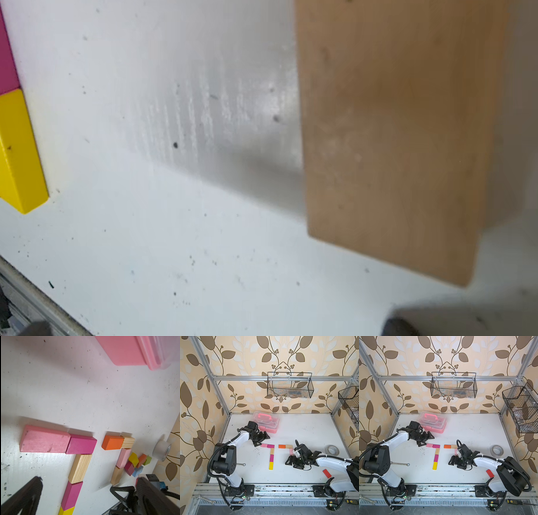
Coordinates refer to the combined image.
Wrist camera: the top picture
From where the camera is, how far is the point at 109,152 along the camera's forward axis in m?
0.128

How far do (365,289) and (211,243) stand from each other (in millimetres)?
45

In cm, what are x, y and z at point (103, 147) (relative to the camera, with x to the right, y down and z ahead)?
(-5.8, -0.7, 12.9)

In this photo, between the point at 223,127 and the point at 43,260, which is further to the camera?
the point at 43,260

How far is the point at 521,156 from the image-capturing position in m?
0.071

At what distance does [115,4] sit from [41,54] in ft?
0.159

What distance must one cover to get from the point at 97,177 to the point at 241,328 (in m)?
0.070

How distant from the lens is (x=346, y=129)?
0.070m

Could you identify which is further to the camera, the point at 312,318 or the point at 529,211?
the point at 312,318

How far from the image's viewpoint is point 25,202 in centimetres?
16.6

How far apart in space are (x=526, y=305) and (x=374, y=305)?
0.029 meters

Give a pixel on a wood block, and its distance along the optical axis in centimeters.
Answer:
(395, 63), 6.1 centimeters

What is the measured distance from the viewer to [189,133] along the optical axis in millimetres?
105

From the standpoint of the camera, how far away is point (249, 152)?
0.320 feet

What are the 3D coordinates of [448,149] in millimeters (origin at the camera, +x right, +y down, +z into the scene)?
(26, -3, 64)

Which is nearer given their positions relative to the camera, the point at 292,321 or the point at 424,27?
the point at 424,27

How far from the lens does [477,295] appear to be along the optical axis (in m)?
0.086

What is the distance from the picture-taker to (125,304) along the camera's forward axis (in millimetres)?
171
